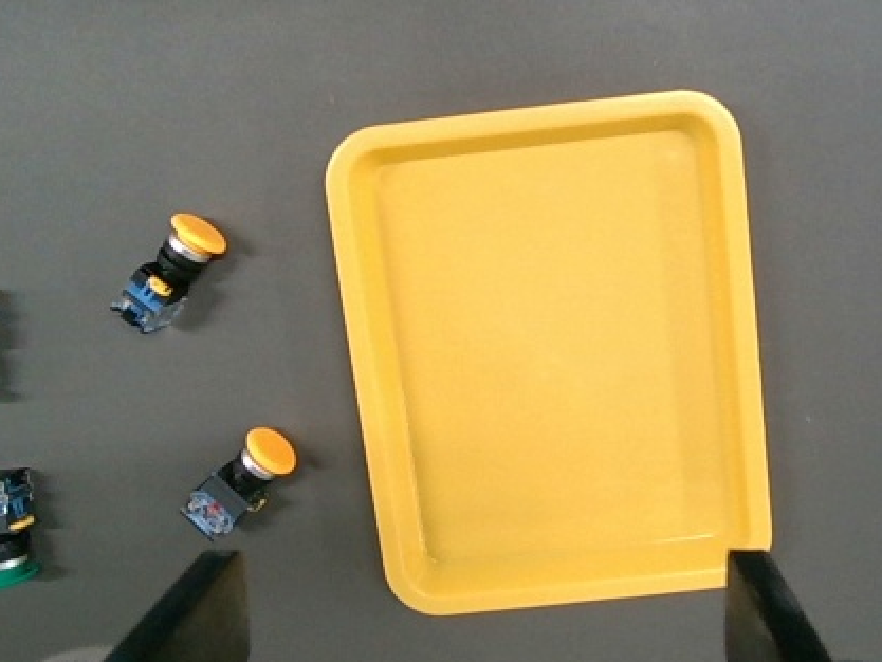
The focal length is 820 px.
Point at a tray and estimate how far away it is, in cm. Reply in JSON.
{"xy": [544, 261], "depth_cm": 55.4}
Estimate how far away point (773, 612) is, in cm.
12.4
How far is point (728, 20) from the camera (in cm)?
52.8
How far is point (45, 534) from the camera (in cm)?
59.8
